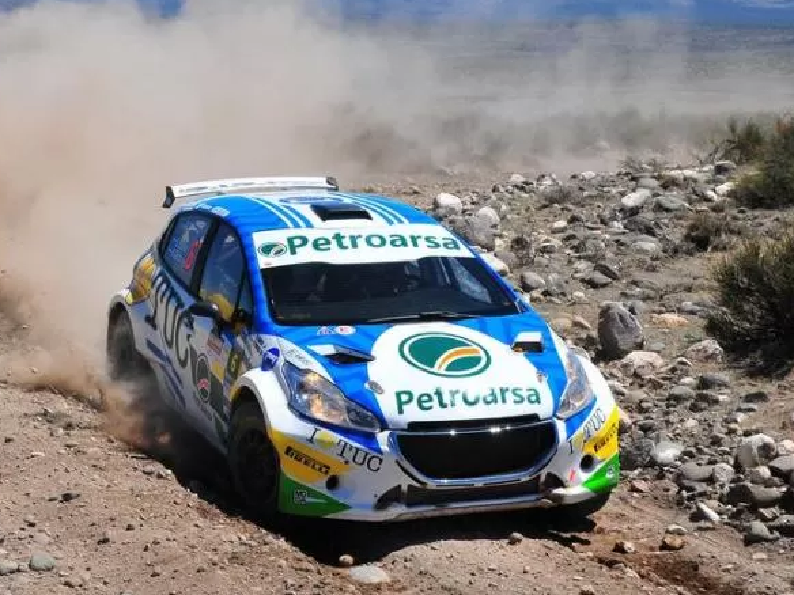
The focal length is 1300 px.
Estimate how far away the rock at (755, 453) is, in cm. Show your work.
Edges: (734, 452), (777, 452)
Actual size ≈ 25.2 cm
Size in pixels = 777 - 734 = 43 px
Depth = focal length * actual size / size in pixels = 1300 * 25.2 / 43 = 761.9 cm
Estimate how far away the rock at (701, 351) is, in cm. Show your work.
Edges: (683, 353), (723, 352)
Actual size ≈ 29.5 cm
Size in pixels = sqrt((723 - 683)^2 + (353 - 352)^2) = 40 px
Depth = focal length * actual size / size in pixels = 1300 * 29.5 / 40 = 958.8 cm
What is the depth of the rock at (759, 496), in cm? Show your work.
Edges: (728, 491), (781, 500)
Actual size ≈ 29.3 cm
Size in pixels = sqrt((781 - 728)^2 + (500 - 491)^2) = 54 px
Depth = focal length * actual size / size in pixels = 1300 * 29.3 / 54 = 705.4 cm
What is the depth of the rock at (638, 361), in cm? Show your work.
Edges: (617, 364), (664, 359)
Actual size ≈ 35.0 cm
Size in pixels = sqrt((664 - 617)^2 + (364 - 359)^2) = 47 px
Depth = focal length * actual size / size in pixels = 1300 * 35.0 / 47 = 968.1 cm
